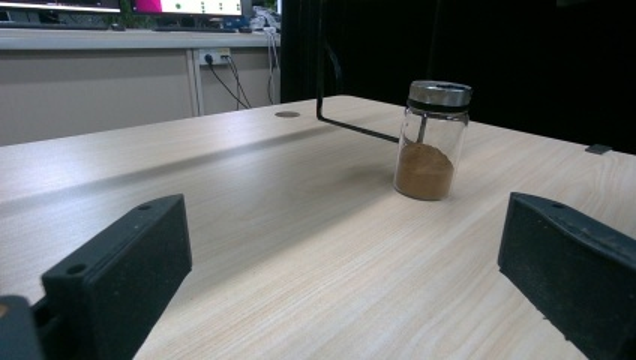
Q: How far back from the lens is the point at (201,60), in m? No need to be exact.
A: 1.65 m
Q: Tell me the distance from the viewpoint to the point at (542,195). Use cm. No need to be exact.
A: 34 cm
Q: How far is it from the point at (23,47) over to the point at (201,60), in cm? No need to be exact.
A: 68 cm
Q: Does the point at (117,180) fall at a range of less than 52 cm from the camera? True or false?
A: true
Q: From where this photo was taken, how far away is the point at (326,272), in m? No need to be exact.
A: 0.22 m
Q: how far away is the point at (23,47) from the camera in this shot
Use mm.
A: 1195 mm
